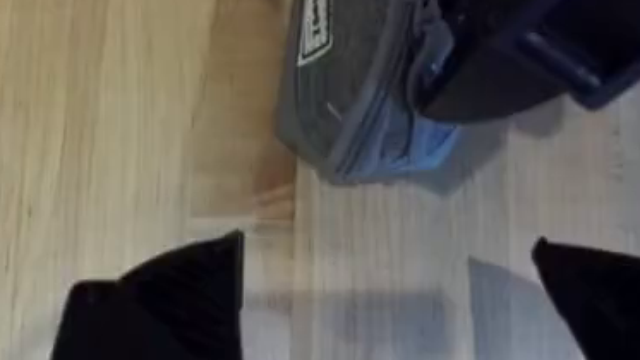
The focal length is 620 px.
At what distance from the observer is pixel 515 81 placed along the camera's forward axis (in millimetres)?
171

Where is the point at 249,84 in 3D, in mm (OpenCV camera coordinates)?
(-33, -43, 288)

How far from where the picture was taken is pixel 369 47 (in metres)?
0.219

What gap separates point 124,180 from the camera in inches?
10.71

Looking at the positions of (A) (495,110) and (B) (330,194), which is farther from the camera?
(B) (330,194)

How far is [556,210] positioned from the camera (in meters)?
0.284

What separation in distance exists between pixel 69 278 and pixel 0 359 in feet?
0.145

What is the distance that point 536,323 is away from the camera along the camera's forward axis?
27.0cm

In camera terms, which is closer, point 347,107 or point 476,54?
point 476,54

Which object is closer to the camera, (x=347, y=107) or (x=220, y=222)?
(x=347, y=107)

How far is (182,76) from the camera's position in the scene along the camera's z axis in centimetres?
28.7

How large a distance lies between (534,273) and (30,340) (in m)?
0.217

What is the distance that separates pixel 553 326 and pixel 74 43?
0.247 metres

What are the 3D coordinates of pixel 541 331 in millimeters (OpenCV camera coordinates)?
(92, 64, 270)

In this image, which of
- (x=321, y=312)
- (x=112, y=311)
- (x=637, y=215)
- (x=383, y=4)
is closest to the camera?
(x=112, y=311)

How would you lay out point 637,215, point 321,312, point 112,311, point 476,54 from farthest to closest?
point 637,215, point 321,312, point 476,54, point 112,311

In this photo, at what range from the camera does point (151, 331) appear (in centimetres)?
13.2

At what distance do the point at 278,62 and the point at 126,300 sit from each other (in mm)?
174

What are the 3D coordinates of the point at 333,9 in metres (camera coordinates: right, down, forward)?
(0.005, -0.064, 0.244)

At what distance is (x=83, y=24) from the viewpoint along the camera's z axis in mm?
289

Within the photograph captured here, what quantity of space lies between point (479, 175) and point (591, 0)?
14.3 centimetres

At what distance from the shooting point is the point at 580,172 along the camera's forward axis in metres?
0.289

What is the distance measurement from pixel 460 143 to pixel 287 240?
0.089 meters
